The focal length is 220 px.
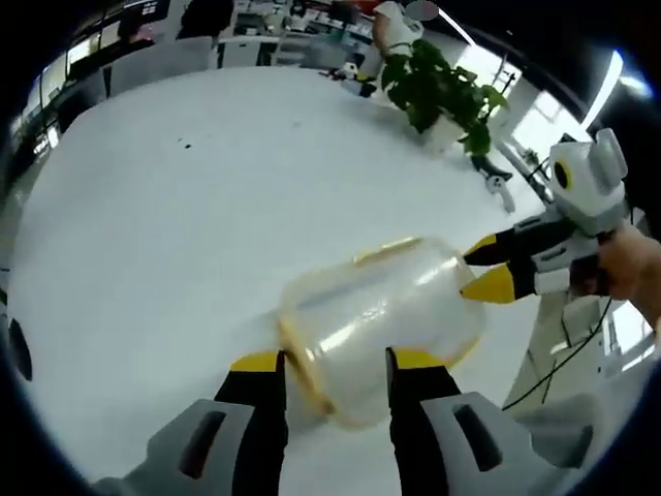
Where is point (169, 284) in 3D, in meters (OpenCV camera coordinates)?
(-0.160, 0.035, 0.164)

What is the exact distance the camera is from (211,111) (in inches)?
13.36

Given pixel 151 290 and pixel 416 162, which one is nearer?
pixel 151 290

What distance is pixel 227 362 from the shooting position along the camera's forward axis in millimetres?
150

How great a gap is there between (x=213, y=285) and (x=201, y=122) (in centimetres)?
33.5

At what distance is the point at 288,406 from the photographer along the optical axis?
0.478 ft

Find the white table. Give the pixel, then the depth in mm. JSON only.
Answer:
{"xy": [186, 227], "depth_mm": 200}

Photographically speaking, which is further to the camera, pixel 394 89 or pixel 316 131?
pixel 394 89

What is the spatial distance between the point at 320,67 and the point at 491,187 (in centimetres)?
251.9

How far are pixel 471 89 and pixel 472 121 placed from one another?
89 millimetres

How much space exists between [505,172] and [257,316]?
0.846m

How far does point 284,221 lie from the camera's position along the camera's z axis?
0.246m

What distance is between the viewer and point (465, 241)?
34.6 centimetres

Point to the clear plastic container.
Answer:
[382,310]

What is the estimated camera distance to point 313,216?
0.866ft

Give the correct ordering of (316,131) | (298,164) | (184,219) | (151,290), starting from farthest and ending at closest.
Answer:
(316,131)
(298,164)
(184,219)
(151,290)

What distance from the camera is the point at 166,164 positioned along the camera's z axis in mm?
234

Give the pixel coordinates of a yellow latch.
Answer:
[296,349]

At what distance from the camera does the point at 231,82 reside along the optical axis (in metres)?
0.459

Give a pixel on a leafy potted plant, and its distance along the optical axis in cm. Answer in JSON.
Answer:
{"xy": [434, 88], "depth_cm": 36.3}

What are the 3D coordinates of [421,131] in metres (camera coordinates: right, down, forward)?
(0.229, -0.310, 0.492)
